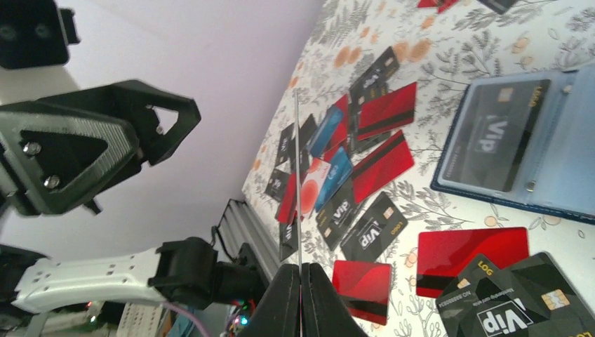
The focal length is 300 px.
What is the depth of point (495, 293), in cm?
20.2
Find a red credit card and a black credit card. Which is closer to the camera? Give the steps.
Red credit card: pixel (360, 277), depth ≈ 31.1 cm
Black credit card: pixel (497, 123), depth ≈ 22.8 cm
Compare the depths: 22.8 < 31.1
Closer: black credit card
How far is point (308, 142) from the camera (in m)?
0.52
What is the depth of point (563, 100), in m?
0.20
